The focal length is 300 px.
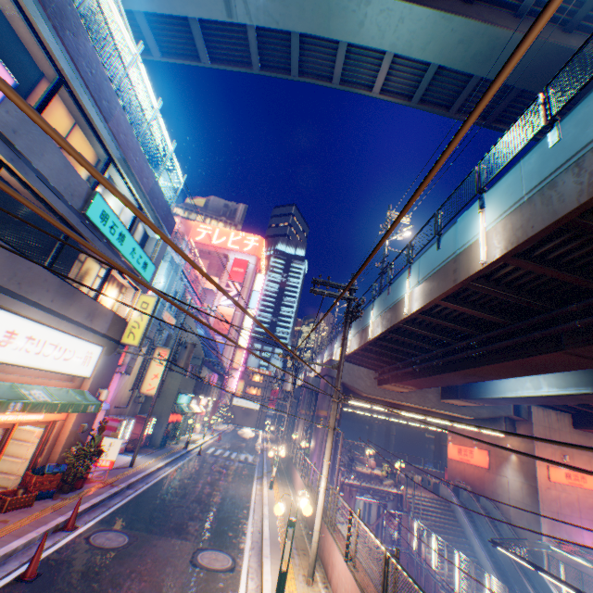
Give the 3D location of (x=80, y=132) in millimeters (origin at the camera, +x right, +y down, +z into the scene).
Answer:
(-6955, -5257, 9531)

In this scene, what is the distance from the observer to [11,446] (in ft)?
35.0

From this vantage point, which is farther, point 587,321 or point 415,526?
point 415,526

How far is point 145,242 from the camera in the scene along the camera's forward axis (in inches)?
593

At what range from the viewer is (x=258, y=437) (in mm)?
47000

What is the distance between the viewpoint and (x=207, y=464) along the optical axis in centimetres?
2130

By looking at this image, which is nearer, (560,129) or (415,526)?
(560,129)

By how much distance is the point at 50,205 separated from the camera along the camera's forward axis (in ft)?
27.7

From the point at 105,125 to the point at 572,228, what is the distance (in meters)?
13.4

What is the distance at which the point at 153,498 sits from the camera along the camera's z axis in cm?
1280

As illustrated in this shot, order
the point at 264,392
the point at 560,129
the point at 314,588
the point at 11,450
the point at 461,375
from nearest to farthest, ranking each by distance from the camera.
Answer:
the point at 560,129 → the point at 314,588 → the point at 11,450 → the point at 461,375 → the point at 264,392

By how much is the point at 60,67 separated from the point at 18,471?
12.7 meters

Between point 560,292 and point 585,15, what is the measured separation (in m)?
15.0

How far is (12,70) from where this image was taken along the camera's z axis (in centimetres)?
720

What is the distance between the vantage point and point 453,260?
10.4 m

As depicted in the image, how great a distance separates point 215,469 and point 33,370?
1465 centimetres

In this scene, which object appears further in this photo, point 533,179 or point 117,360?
point 117,360

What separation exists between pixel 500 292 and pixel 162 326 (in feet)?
67.3

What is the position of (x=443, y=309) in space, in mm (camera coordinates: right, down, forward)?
(6249, 532, 12617)

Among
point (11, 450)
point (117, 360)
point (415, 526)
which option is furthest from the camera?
point (415, 526)

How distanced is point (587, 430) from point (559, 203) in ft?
92.8

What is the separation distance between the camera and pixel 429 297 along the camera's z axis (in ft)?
37.9

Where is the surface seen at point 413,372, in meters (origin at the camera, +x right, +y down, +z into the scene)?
(7.46, 4.80, 18.86)
